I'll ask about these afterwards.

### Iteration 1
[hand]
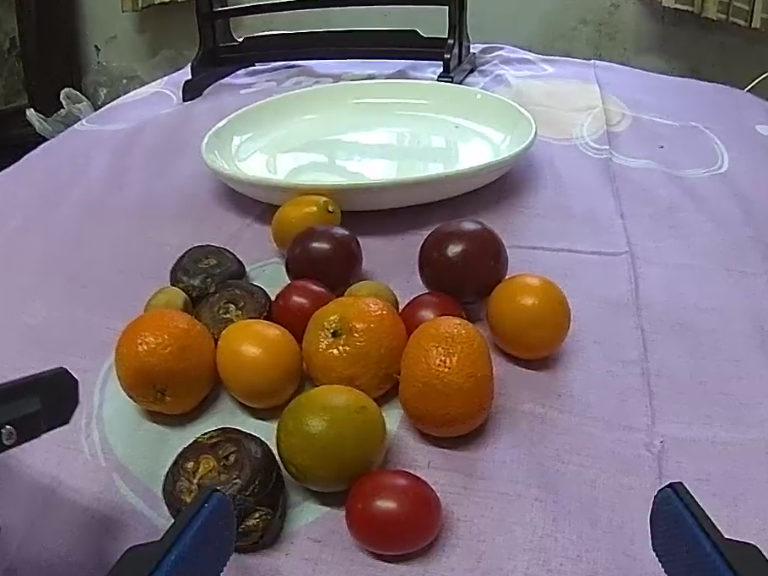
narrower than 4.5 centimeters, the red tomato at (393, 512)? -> yes

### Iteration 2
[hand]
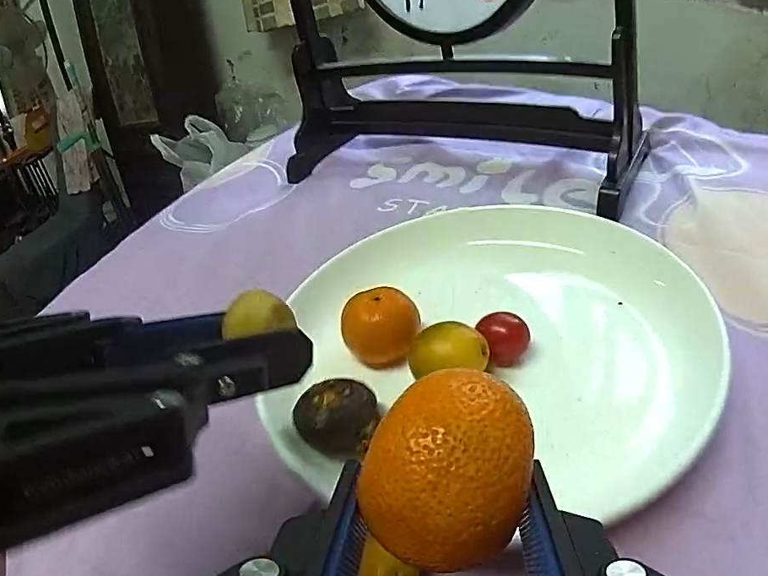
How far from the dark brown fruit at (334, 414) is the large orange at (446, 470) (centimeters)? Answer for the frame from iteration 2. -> Roughly 16.1 centimeters in a straight line.
